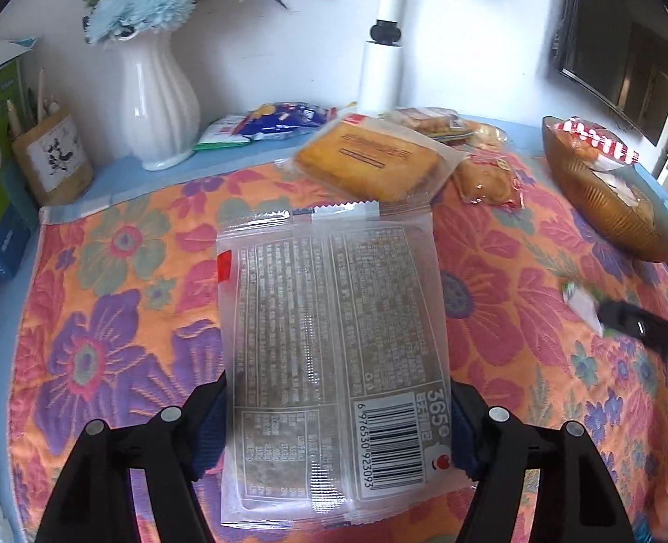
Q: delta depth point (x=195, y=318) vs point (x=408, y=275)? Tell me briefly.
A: Just about 1.1 inches.
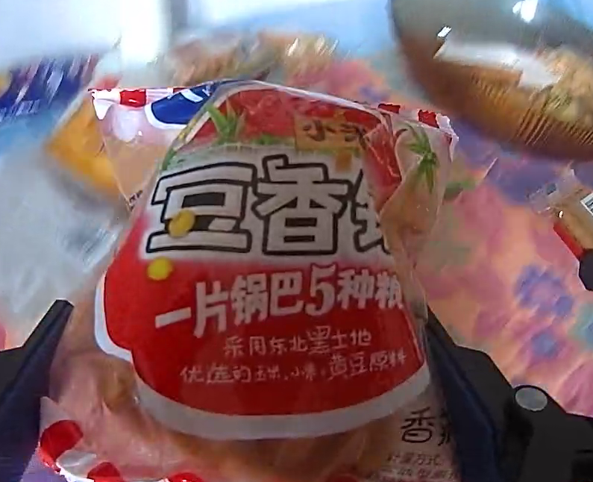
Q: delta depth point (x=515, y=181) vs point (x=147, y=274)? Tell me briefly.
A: Just about 9.6 inches.
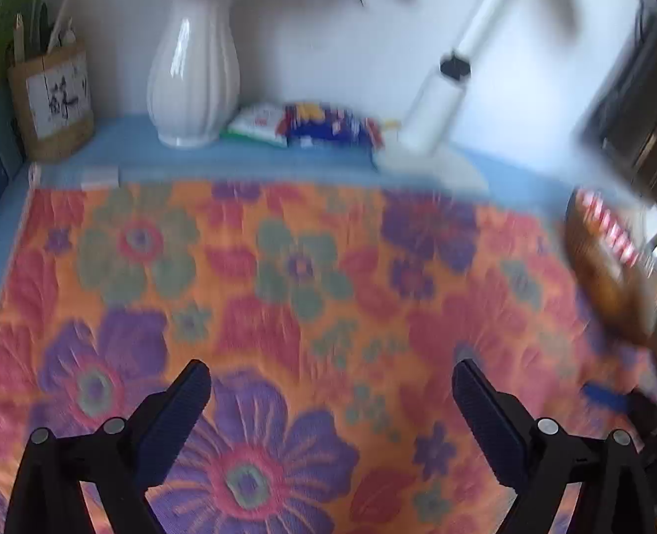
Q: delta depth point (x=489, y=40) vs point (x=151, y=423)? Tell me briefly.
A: Just about 8.4 inches.
